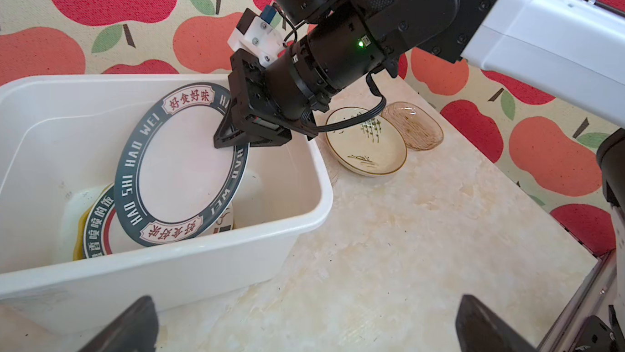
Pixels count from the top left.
Input: Say someone nudges the white plastic bin at [32, 165] straight toward the middle of the picture. Would it slide right or left?
Output: right
Input: Within the frame, could more equal-width items be lined up side by side to the right of the white plastic bin at [32, 165] than to its left?
Output: yes
